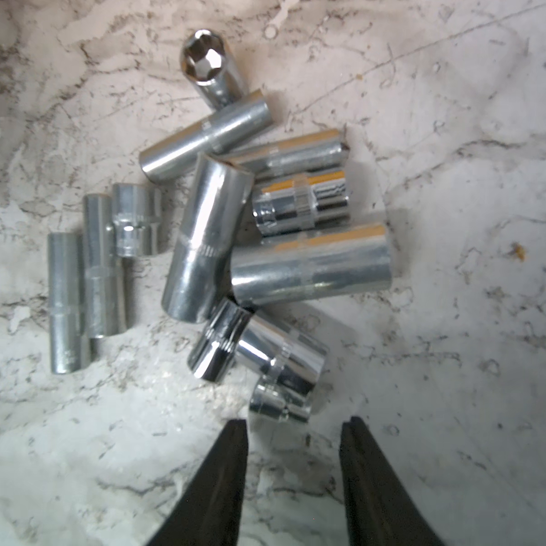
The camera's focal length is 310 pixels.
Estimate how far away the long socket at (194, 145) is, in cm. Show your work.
Physical size ≈ 5.0 cm
Edges: (144, 172), (267, 106)
Size in pixels = √((267 - 144)² + (172 - 106)²) = 140 px
Depth = focal length · physical size / size in pixels = 310 · 5.0 / 140 = 11.1 cm
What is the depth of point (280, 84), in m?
0.111
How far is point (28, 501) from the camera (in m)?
0.119
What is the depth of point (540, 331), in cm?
9.7
